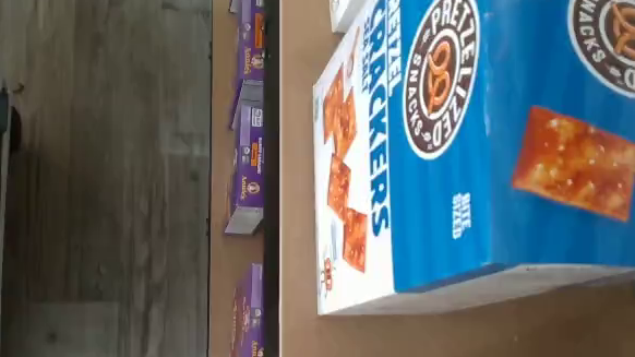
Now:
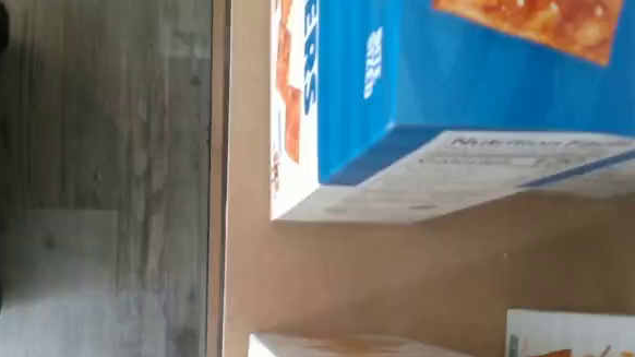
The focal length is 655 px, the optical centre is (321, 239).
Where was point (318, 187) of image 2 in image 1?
[391, 293]
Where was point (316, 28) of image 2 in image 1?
[386, 173]
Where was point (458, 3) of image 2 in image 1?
[529, 184]
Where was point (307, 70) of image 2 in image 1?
[375, 202]
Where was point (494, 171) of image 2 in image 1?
[536, 283]
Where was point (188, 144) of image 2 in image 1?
[187, 236]
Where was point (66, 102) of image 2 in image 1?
[71, 199]
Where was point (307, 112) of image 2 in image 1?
[376, 234]
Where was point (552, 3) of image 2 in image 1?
[590, 182]
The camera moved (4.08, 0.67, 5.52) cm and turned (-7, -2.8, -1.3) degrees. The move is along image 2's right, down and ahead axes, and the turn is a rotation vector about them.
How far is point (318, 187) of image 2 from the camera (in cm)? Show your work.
Same point in image 1: (391, 293)
Lens distortion: small
Without the rotation = (391, 293) rotated by (7, 2.8, 1.3) degrees = (423, 215)
Shift in x = 423 - 318 = 105 px
Pixels from centre = 423 - 321 = 102 px
Depth = (focal length × move right - pixels from centre × move ahead) / shift = (655 × 4.08 - 102 × 5.52) / 105 = (2672.4 - 563.04) / 105 = 2109.36 / 105 = 20.1 cm
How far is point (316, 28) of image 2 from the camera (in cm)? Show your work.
Same point in image 1: (386, 173)
Lens distortion: small
Without the rotation = (386, 173) rotated by (7, 2.8, 1.3) degrees = (423, 92)
Shift in x = 423 - 316 = 107 px
Pixels from centre = 423 - 321 = 102 px
Depth = (focal length × move right - pixels from centre × move ahead) / shift = (655 × 4.08 - 102 × 5.52) / 107 = (2672.4 - 563.04) / 107 = 2109.36 / 107 = 19.7 cm
